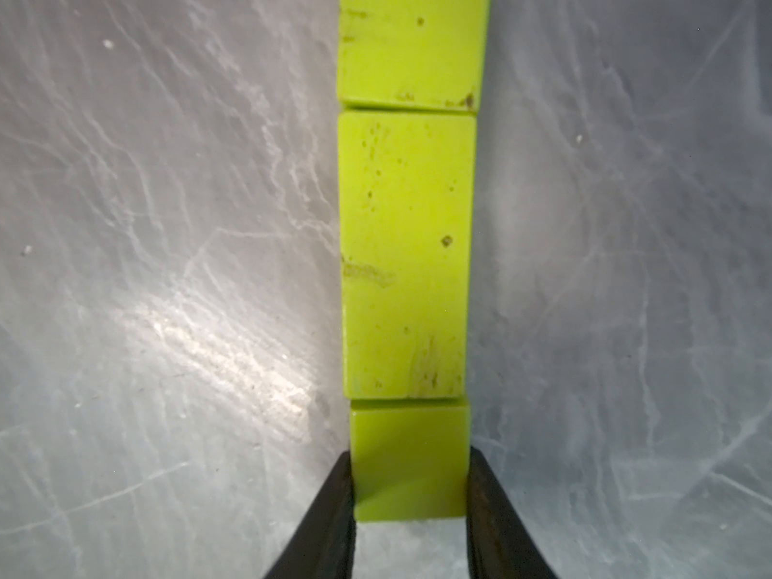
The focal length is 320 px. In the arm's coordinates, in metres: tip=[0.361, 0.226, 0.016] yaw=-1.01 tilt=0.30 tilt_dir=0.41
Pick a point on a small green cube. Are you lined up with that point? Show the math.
Small green cube: pixel (409, 435)
Spot straight below the gripper: (413, 468)
Offset right in the image ≈ -0.002 m
Offset up in the image ≈ 0.018 m
Image right, in the arm's axes = (cos(yaw), sin(yaw)) = (cos(-1.01), sin(-1.01)) = (0.532, -0.847)
Image up, in the arm's axes = (-sin(yaw), cos(yaw)) = (0.847, 0.532)
Move = offset right × image right + offset up × image up = -0.002 × (0.532, -0.847) + 0.018 × (0.847, 0.532) = (0.014, 0.011) m
Goal = tip + move = (0.361, 0.226) + (0.014, 0.011) = (0.375, 0.237) m
Distance to move = √(0.014² + 0.011²) = 0.018 m
Lined up (within 0.02 m)? 0.018 < 0.02, so yes
